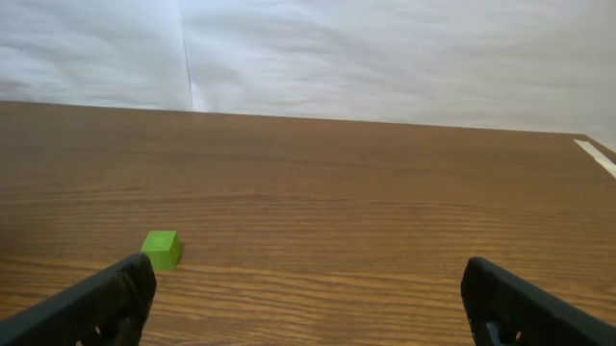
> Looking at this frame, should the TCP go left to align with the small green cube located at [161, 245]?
Yes
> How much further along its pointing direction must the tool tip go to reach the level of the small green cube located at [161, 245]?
About 15 cm
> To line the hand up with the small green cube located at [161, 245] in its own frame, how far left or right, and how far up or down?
14 cm left; 12 cm down
